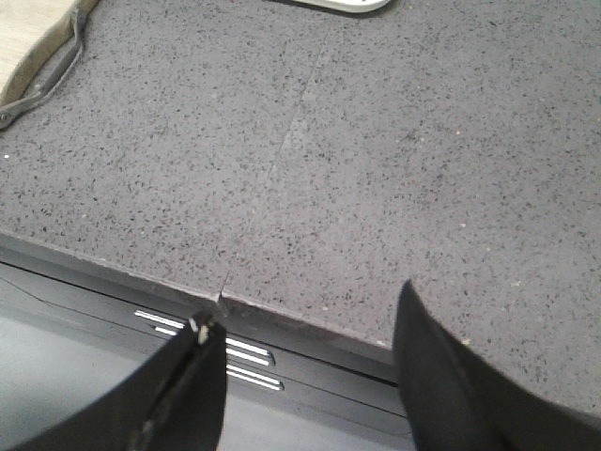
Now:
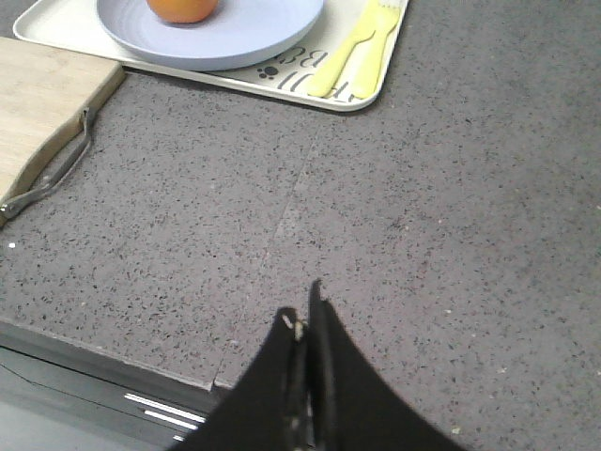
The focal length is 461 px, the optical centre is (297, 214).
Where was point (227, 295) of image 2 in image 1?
[233, 209]
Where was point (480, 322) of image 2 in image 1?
[495, 236]
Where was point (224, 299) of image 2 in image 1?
[230, 212]
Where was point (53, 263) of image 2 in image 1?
[51, 175]
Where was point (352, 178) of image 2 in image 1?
[365, 87]
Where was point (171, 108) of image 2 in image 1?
[167, 10]
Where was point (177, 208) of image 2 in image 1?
[178, 118]
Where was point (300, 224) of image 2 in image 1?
[308, 136]
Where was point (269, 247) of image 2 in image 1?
[276, 160]
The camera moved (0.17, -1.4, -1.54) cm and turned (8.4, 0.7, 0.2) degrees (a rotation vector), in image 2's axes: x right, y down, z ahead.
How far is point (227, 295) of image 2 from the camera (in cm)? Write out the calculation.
Match in image 1: (233, 209)
Lens distortion: small
Corrected for the turn = (233, 209) rotated by (-8.4, -0.7, -0.2) degrees = (227, 277)
Shift in y = 277 - 295 = -18 px
Pixels from centre = 277 - 214 = 63 px
Depth = (focal length * move down - pixels from centre * move ahead) / shift = (461 * (-1.4) - 63 * (-1.54)) / (-18) = (-645.4 - (-97.02)) / (-18) = -548.38 / (-18) = 30.5 cm
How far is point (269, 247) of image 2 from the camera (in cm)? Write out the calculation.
Match in image 1: (276, 160)
Lens distortion: small
Corrected for the turn = (276, 160) rotated by (-8.4, -0.7, -0.2) degrees = (270, 228)
Shift in y = 228 - 247 = -19 px
Pixels from centre = 228 - 214 = 14 px
Depth = (focal length * move down - pixels from centre * move ahead) / shift = (461 * (-1.4) - 14 * (-1.54)) / (-19) = (-645.4 - (-21.56)) / (-19) = -623.84 / (-19) = 32.8 cm
